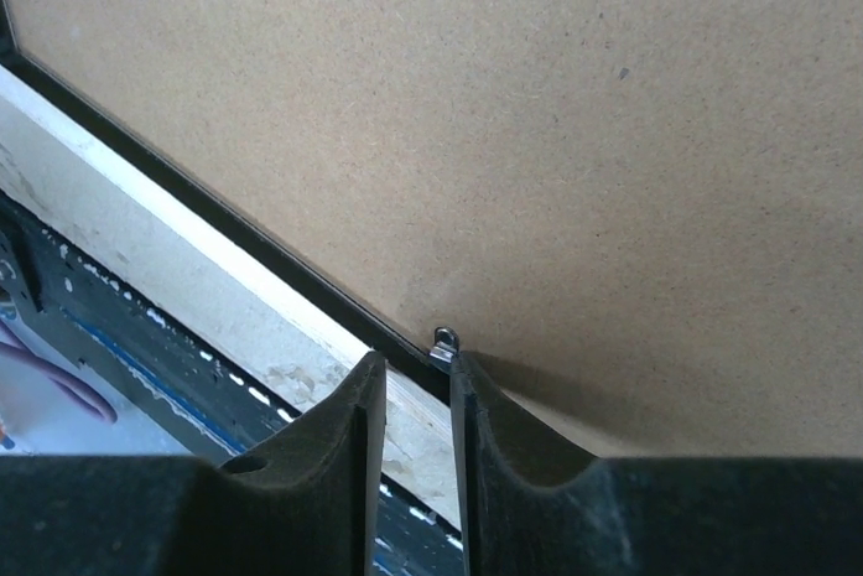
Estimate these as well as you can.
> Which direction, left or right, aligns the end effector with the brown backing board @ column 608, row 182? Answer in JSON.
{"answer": "right"}
